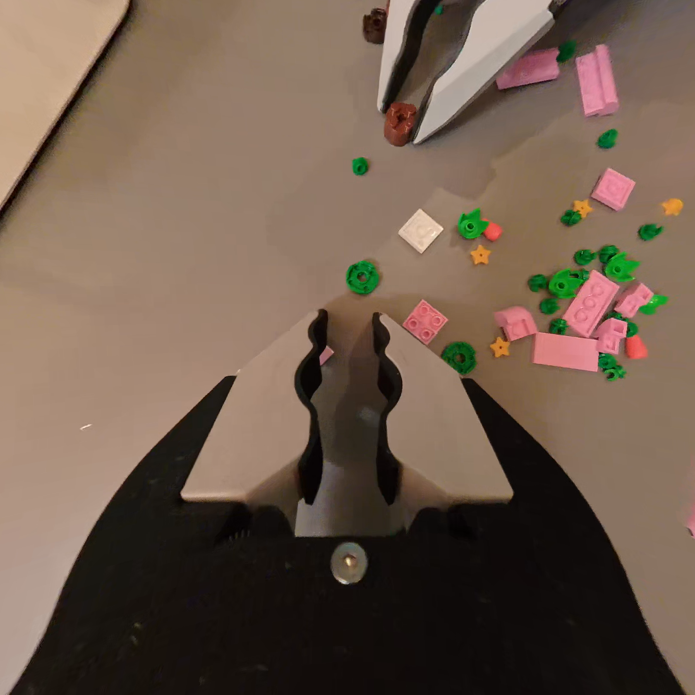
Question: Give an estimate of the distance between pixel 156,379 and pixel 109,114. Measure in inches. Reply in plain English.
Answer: The distance of pixel 156,379 from pixel 109,114 is about 5.4 in.

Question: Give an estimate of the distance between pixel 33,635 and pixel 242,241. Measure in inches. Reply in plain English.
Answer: The distance of pixel 33,635 from pixel 242,241 is about 8.0 in.

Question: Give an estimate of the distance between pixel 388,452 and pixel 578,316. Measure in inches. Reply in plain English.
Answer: The distance of pixel 388,452 from pixel 578,316 is about 5.5 in.

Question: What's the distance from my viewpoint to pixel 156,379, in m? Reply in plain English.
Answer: The estimated depth of pixel 156,379 from the camera is 0.152 m.

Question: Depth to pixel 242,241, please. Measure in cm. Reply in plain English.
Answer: In camera coordinates, pixel 242,241 has a depth of 15.9 cm.

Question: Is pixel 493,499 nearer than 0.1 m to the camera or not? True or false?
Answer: True.

